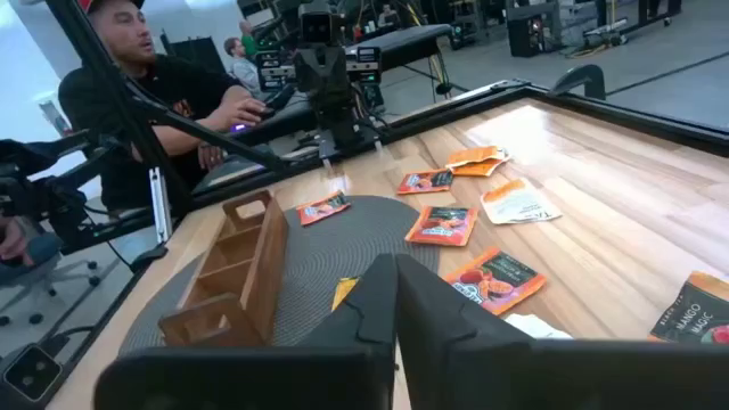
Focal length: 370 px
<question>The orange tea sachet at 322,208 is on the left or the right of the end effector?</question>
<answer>left</answer>
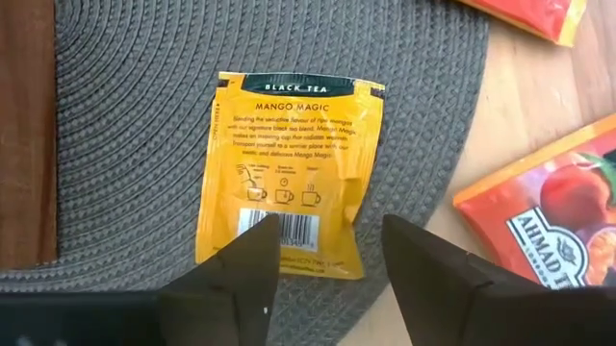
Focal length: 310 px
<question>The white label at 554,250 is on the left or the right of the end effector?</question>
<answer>right</answer>
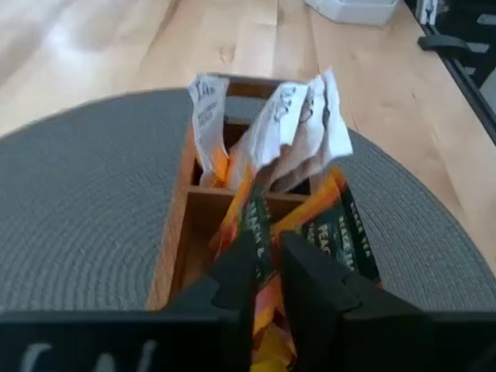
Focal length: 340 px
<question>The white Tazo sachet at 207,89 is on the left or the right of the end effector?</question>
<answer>left</answer>
